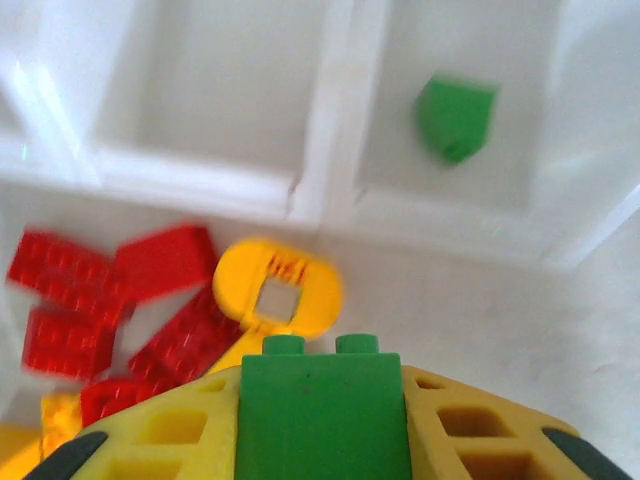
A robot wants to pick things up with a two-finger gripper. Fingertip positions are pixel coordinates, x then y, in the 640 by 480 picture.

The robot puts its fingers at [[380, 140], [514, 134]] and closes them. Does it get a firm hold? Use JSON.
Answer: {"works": false, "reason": "blocked"}

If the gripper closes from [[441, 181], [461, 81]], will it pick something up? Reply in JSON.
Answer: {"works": true}

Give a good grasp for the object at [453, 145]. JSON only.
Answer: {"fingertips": [[420, 78], [459, 182]]}

